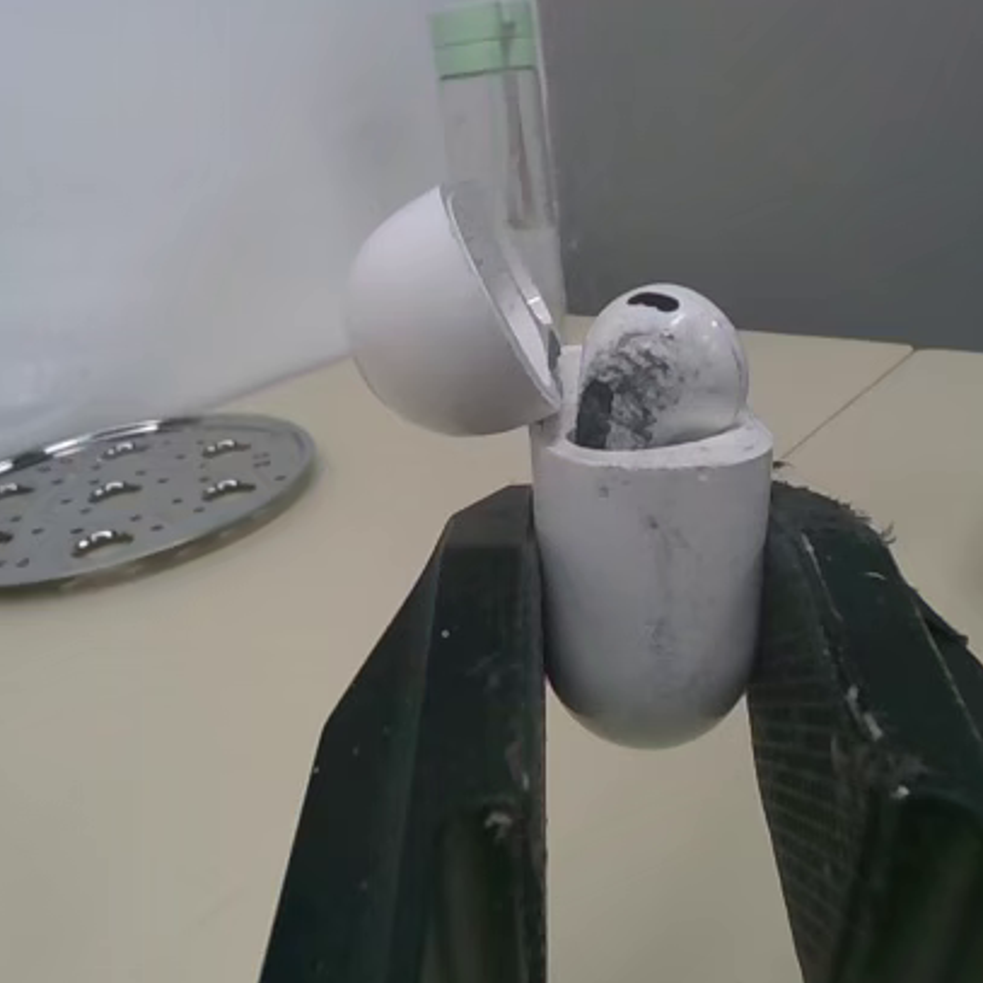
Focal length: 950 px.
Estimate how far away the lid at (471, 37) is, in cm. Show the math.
True size ≈ 7.3 cm
Edges: (432, 42), (535, 30)
Size in pixels = √((535 - 432)² + (42 - 30)²) = 104 px
Depth = focal length · true size / size in pixels = 950 · 7.3 / 104 = 66.7 cm
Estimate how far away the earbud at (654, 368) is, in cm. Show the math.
True size ≈ 1.4 cm
Edges: (580, 368), (745, 368)
Size in pixels = 745 - 580 = 165 px
Depth = focal length · true size / size in pixels = 950 · 1.4 / 165 = 8.1 cm
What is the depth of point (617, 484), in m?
0.075
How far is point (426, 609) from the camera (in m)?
0.073
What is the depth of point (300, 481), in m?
0.521
